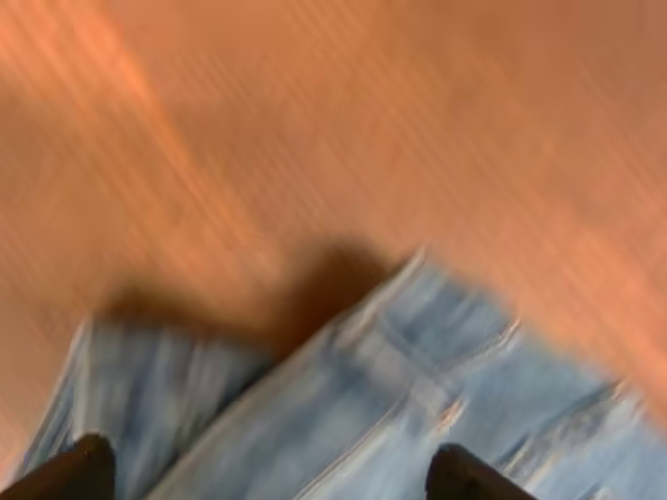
1. How much distance separates the camera from the jeans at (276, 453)? Reply in plain English.
Roughly 18.8 cm.
2. By how much, and which way, is the jeans off to the side of the gripper? Reply in plain English.
0.1 cm to the right, approximately.
